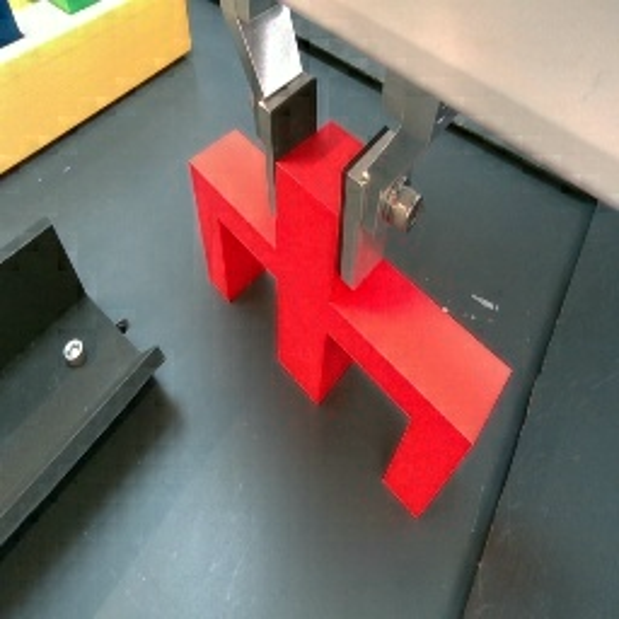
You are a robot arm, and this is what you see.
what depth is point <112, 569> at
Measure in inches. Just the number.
6.4
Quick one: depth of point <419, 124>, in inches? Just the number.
4.0
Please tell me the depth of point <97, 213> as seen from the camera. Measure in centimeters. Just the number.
26.0
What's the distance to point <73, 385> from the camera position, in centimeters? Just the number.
19.3
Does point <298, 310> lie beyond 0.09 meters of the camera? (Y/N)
Y.
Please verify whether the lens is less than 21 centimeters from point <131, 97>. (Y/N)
N.
